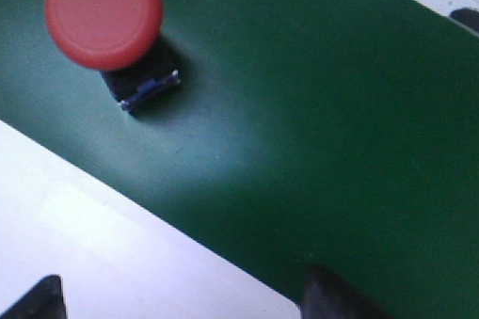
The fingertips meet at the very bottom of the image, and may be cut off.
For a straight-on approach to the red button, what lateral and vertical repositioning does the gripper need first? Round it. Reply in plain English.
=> The planar move that aligns the end effector with the red button is 2 cm to the left and 7 cm up.
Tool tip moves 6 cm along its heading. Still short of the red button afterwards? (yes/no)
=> no
